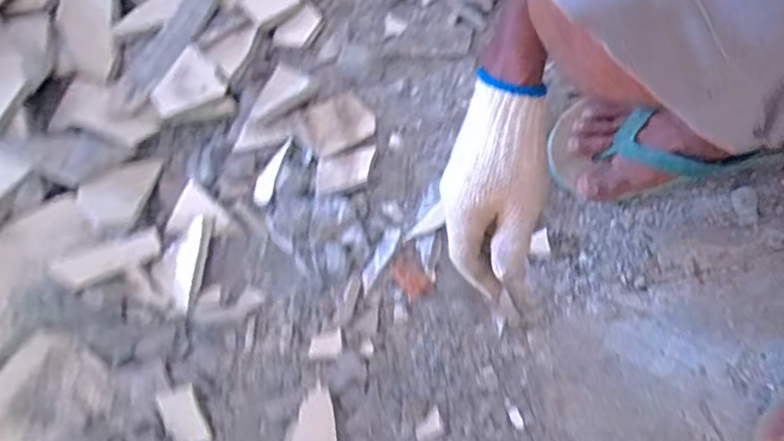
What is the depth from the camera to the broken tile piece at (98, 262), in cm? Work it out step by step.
Edge pixels: (53, 277), (160, 241)
Actual span across the view ≈ 10.8 cm
Span in pixels = √((160 - 53)² + (277 - 241)²) = 113 px
Focal length ≈ 580 px
Depth = focal length × actual span / span in pixels = 580 × 10.8 / 113 = 55.4 cm
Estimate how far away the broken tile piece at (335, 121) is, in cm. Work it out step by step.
Edge pixels: (298, 139), (371, 109)
Actual span across the view ≈ 8.2 cm
Span in pixels = √((371 - 298)² + (139 - 109)²) = 79 px
Depth = focal length × actual span / span in pixels = 580 × 8.2 / 79 = 60.2 cm
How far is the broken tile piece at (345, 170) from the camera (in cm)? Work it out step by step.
Edge pixels: (316, 195), (376, 145)
Actual span across the view ≈ 8.0 cm
Span in pixels = √((376 - 316)² + (195 - 145)²) = 78 px
Depth = focal length × actual span / span in pixels = 580 × 8.0 / 78 = 59.5 cm
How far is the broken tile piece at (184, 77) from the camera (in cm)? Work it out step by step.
Edge pixels: (213, 62), (160, 117)
Actual span across the view ≈ 7.9 cm
Span in pixels = √((213 - 160)² + (117 - 62)²) = 76 px
Depth = focal length × actual span / span in pixels = 580 × 7.9 / 76 = 60.3 cm
